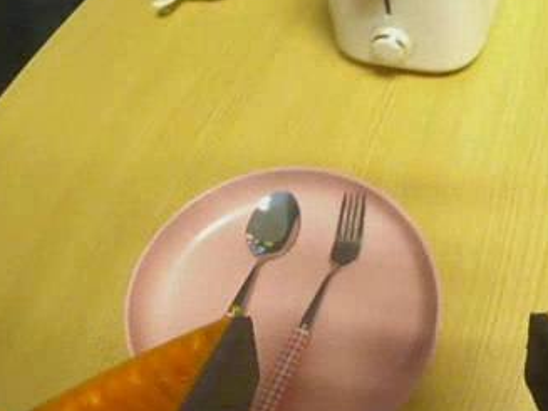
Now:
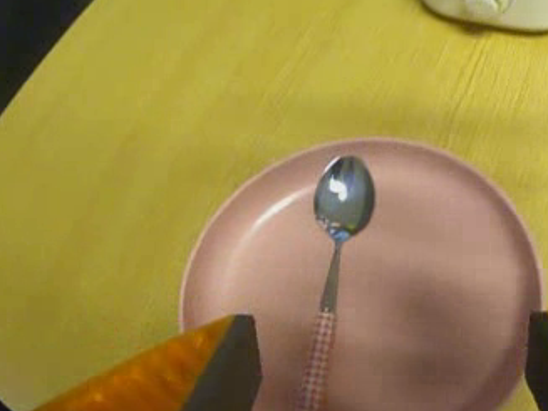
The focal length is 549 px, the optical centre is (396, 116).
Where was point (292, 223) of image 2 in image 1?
[223, 246]
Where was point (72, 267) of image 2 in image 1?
[29, 292]
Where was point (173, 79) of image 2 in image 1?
[116, 121]
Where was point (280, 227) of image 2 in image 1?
[212, 249]
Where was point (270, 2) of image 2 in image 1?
[203, 49]
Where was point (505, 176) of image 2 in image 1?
[411, 201]
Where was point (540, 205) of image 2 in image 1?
[443, 225]
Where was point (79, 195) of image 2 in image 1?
[33, 227]
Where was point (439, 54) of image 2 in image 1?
[354, 95]
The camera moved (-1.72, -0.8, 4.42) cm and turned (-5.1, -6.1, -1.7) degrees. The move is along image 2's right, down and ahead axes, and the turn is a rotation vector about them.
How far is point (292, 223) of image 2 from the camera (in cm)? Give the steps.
Same point in image 1: (223, 246)
Lens distortion: too large to triangulate
Estimated depth ≈ 31.9 cm
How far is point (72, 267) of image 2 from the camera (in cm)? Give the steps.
Same point in image 1: (29, 292)
Lens distortion: too large to triangulate
Estimated depth ≈ 33.2 cm
